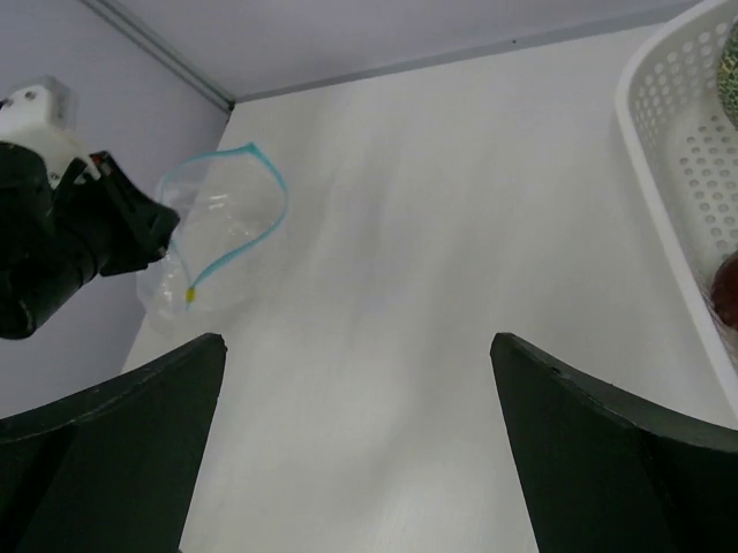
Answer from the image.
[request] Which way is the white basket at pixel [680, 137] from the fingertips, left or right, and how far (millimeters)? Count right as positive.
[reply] 277
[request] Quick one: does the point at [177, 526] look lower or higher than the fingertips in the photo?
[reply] lower
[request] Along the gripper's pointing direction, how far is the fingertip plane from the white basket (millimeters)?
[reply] 265
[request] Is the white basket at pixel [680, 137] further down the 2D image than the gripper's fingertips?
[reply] no
